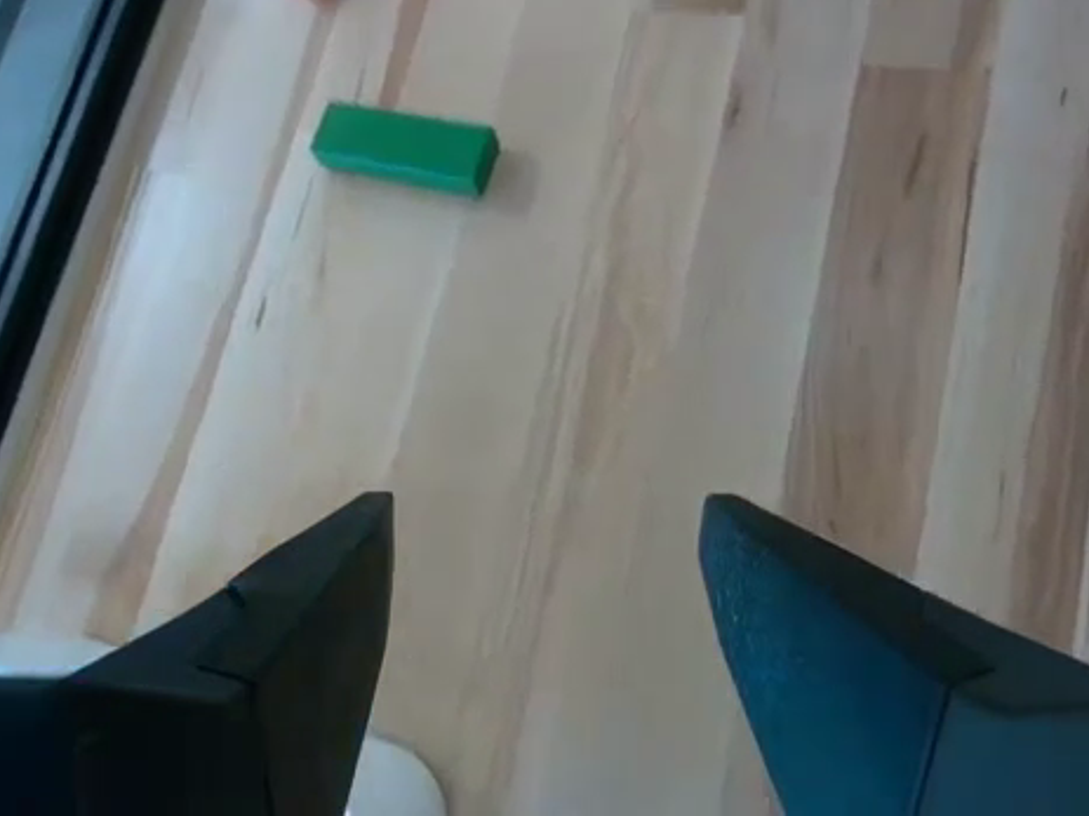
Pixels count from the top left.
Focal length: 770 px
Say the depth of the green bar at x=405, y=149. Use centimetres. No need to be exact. About 30 centimetres.
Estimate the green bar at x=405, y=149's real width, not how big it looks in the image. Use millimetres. About 28 millimetres.
